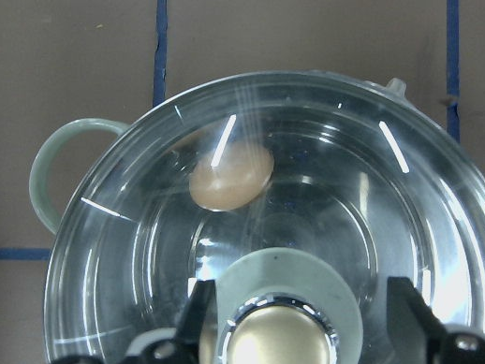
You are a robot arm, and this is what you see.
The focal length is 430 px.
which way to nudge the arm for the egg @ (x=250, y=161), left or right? Left, that's it.
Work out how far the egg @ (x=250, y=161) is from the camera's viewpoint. I'd say 26.8 cm.
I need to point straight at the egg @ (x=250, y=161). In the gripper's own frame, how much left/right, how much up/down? Move the gripper 2.3 cm left and 3.7 cm up.
